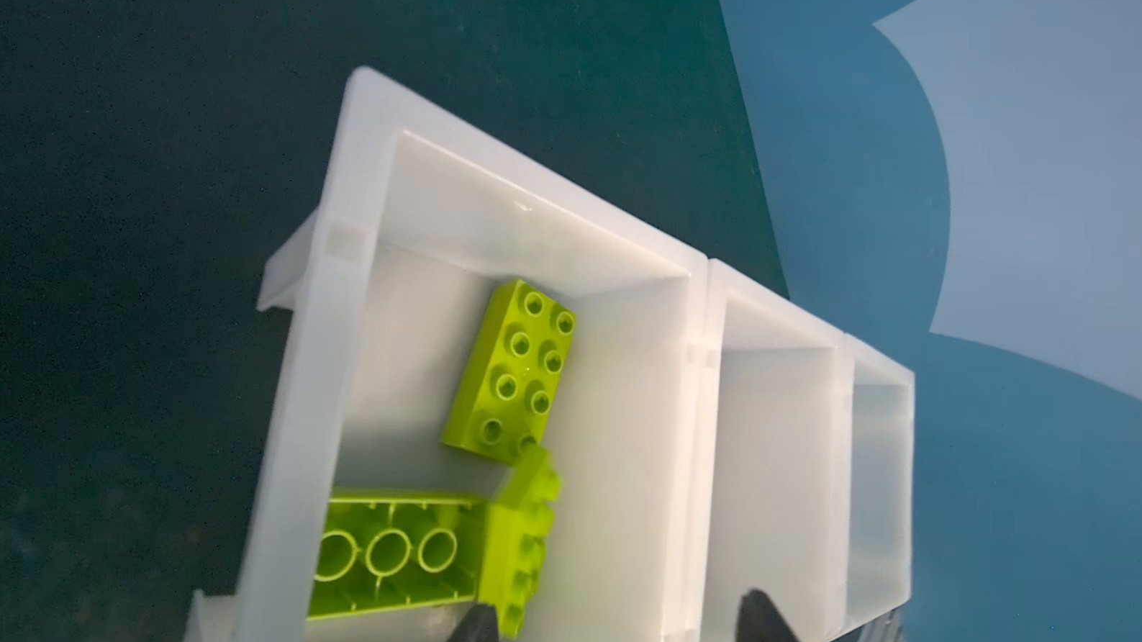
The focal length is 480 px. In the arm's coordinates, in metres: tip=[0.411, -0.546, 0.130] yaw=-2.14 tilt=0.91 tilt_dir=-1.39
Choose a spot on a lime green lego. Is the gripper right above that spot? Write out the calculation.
Lime green lego: at (509, 385)
Where the gripper would land: (426, 527)
Error right in the picture ≈ 0.029 m
Error up in the picture ≈ 0.042 m
Picture right, in the arm's axes = (cos(yaw), sin(yaw)) = (cos(-2.14), sin(-2.14)) = (-0.539, -0.842)
Picture up, in the arm's axes = (-sin(yaw), cos(yaw)) = (0.842, -0.539)
Move = error right × picture right + error up × picture up = 0.029 × (-0.539, -0.842) + 0.042 × (0.842, -0.539) = (0.020, -0.047) m
New position = tip + move = (0.411, -0.546) + (0.020, -0.047) = (0.431, -0.593) m
Length of the move = √(0.020² + (-0.047)²) = 0.051 m
Lined up (within 0.02 m)? 0.051 ≥ 0.02, so no
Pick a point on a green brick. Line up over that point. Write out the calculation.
Green brick: at (518, 514)
Where the gripper would land: (426, 527)
Error right in the picture ≈ 0.026 m
Error up in the picture ≈ 0.001 m
Picture right, in the arm's axes = (cos(yaw), sin(yaw)) = (cos(-2.14), sin(-2.14)) = (-0.539, -0.842)
Picture up, in the arm's axes = (-sin(yaw), cos(yaw)) = (0.842, -0.539)
Move = error right × picture right + error up × picture up = 0.026 × (-0.539, -0.842) + 0.001 × (0.842, -0.539) = (-0.013, -0.022) m
New position = tip + move = (0.411, -0.546) + (-0.013, -0.022) = (0.398, -0.568) m
Length of the move = √((-0.013)² + (-0.022)²) = 0.026 m
Lined up before the move (within 0.02 m)? 0.026 ≥ 0.02, so no
